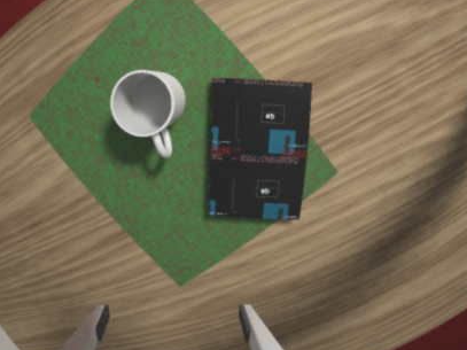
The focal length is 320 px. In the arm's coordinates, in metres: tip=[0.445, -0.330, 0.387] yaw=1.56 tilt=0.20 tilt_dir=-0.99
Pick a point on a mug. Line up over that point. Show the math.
Mug: at (148, 106)
Going straight down, the gripper lands at: (216, 165)
Gap right in the image ≈ -0.097 m
Gap up in the image ≈ 0.079 m
Image right, in the arm's axes = (cos(yaw), sin(yaw)) = (cos(1.56), sin(1.56)) = (0.011, 1.000)
Image up, in the arm's axes = (-sin(yaw), cos(yaw)) = (-1.000, 0.011)
Move = gap right × image right + gap up × image up = -0.097 × (0.011, 1.000) + 0.079 × (-1.000, 0.011) = (-0.080, -0.096) m
Target = tip + move = (0.445, -0.330) + (-0.080, -0.096) = (0.365, -0.426) m
Length of the move = √((-0.080)² + (-0.096)²) = 0.125 m
Lined up to begin with (within 0.02 m)? 0.125 ≥ 0.02, so no
